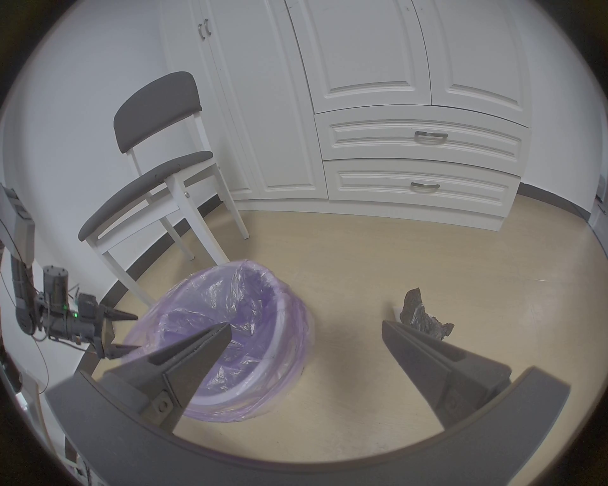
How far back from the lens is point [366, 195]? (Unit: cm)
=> 64.9
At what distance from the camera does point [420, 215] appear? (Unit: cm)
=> 60.3
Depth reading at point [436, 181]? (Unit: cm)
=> 47.2
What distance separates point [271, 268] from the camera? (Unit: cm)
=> 60.9
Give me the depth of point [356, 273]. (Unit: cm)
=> 50.7
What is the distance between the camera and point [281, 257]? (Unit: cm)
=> 63.9
